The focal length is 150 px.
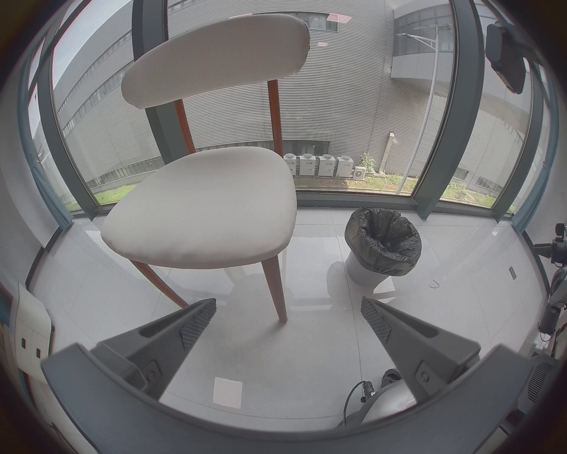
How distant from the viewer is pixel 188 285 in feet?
1.849

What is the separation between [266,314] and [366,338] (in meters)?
0.362

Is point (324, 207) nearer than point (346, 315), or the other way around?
point (346, 315)

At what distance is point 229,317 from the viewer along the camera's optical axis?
488mm

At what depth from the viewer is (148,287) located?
1.764 feet

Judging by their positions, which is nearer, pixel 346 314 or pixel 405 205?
pixel 346 314

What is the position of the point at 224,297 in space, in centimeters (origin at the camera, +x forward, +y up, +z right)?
(53.9, -27.3, -23.0)

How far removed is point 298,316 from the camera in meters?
0.492

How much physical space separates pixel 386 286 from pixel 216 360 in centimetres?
69.6

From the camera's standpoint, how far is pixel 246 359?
39.0 cm

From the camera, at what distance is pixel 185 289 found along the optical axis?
1.813ft

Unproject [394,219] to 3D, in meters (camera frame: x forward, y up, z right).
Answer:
(0.490, 0.028, 0.406)

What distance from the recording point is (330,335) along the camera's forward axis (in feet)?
1.442

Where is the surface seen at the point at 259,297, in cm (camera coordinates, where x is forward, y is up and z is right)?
(54.4, -26.4, -9.1)

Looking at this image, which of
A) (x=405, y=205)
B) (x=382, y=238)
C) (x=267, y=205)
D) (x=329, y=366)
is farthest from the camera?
(x=405, y=205)

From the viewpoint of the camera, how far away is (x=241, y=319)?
48.5 cm

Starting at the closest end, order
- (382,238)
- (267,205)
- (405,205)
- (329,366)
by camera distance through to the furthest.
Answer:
(267,205) < (329,366) < (382,238) < (405,205)

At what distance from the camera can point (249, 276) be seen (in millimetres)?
604

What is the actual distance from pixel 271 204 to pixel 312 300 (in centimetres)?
46.0

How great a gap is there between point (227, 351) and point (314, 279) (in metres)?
0.413

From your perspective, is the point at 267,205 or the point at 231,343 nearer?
the point at 267,205

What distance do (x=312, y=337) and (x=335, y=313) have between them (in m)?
0.117

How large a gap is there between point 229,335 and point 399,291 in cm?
68.5
